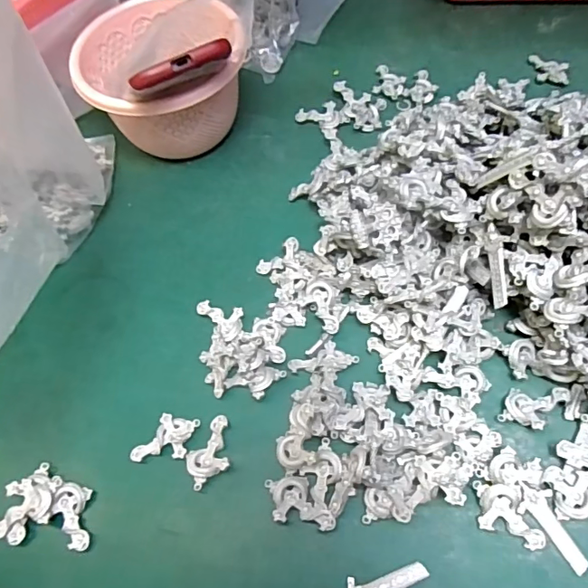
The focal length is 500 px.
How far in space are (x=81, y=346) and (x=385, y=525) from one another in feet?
0.874

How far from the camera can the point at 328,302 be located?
0.391 meters

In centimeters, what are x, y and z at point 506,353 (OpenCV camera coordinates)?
(15.3, 4.3, 35.9)

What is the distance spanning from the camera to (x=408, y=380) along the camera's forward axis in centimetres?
35.1

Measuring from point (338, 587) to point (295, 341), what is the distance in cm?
17.3

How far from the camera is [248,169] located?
0.491m

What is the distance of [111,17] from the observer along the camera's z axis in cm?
48.7

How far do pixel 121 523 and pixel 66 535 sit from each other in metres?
0.035

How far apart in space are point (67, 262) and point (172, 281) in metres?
0.098

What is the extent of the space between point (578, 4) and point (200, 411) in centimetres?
59.0

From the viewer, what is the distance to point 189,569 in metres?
0.316

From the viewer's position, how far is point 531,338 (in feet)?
1.184

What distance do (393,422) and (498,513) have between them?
0.281 feet

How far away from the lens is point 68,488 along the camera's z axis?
0.339 metres

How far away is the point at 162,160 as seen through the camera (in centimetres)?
49.8

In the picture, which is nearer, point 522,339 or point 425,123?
point 522,339

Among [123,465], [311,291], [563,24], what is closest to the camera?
[123,465]

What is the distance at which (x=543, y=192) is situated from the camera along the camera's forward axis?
12.80 inches

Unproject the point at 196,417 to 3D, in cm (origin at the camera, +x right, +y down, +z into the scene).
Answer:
(-7.1, 9.0, 36.2)

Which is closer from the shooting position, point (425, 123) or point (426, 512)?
point (426, 512)

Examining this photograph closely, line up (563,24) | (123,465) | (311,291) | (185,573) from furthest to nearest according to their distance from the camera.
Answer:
1. (563,24)
2. (311,291)
3. (123,465)
4. (185,573)

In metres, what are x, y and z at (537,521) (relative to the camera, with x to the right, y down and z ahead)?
(0.154, 0.143, 0.305)
